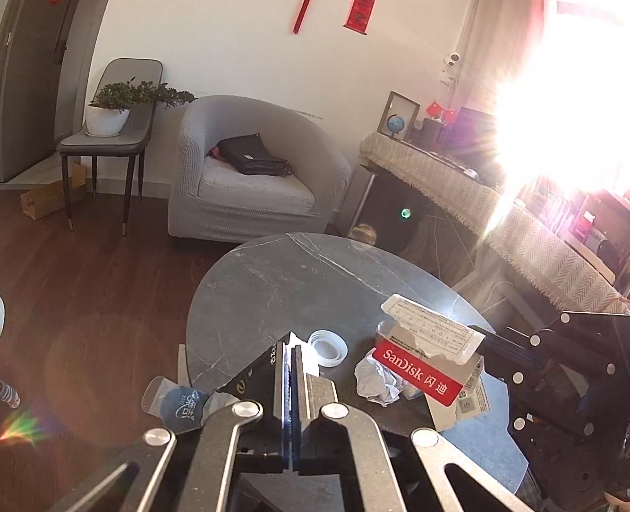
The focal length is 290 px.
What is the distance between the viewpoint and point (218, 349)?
235 millimetres

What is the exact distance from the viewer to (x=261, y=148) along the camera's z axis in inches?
54.20

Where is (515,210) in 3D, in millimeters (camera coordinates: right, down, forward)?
(702, -169, 827)

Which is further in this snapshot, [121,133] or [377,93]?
[377,93]

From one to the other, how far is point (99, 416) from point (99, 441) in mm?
72

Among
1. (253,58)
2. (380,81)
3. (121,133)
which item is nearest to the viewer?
(121,133)

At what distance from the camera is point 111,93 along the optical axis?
0.84 metres

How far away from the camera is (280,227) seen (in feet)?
3.91

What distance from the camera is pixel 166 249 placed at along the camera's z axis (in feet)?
3.75

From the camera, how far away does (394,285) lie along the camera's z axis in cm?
44.4

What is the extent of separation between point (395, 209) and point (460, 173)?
0.65 metres

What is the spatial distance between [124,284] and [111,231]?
0.41 m

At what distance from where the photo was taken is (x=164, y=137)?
1.33 meters

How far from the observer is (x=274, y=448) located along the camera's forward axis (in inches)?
2.53

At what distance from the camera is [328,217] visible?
125.9 cm

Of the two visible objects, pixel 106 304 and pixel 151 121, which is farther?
pixel 151 121

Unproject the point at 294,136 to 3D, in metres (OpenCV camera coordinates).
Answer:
(-0.090, -0.598, 1.362)

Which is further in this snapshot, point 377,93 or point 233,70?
point 377,93

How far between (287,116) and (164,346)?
1.23 m

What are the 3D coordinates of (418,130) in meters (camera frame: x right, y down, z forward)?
(0.686, -0.823, 1.691)

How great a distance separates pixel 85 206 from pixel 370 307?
5.252 ft

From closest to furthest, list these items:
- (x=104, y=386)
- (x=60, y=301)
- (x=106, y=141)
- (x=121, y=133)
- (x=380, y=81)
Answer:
(x=104, y=386), (x=60, y=301), (x=106, y=141), (x=121, y=133), (x=380, y=81)

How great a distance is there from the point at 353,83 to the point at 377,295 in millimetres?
1545
